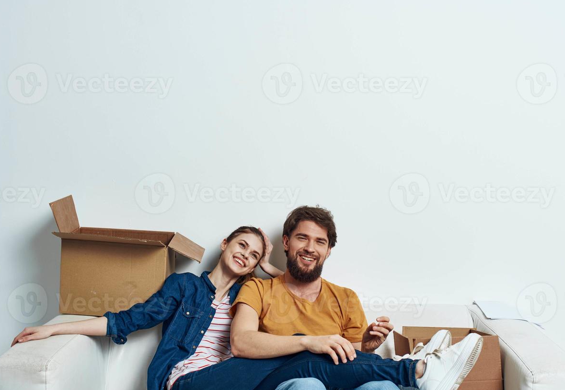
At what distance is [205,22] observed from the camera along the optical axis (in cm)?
234

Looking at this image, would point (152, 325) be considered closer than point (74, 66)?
Yes

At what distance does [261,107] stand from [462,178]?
951mm

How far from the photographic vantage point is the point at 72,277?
6.72ft

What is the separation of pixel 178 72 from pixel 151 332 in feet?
3.72

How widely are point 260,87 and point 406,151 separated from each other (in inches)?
27.9

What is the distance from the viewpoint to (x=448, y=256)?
7.50 feet

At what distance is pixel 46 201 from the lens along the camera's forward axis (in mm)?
2392

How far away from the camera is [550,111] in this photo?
2.26 metres

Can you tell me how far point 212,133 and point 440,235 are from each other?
1.12 meters

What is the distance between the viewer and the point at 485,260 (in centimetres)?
227

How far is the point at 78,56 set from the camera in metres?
2.38

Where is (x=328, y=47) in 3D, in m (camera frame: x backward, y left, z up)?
(-2.31, -0.21, 0.66)

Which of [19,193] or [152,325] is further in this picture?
[19,193]

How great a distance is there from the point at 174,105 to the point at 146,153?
0.25 metres

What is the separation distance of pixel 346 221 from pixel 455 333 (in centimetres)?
68

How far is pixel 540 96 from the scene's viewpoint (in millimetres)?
2256

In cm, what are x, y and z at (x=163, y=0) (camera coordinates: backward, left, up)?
(-235, 53, 87)

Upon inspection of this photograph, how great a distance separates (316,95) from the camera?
7.58 feet

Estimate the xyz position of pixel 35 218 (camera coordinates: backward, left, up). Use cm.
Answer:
(-240, 112, -11)

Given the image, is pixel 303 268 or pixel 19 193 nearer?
pixel 303 268
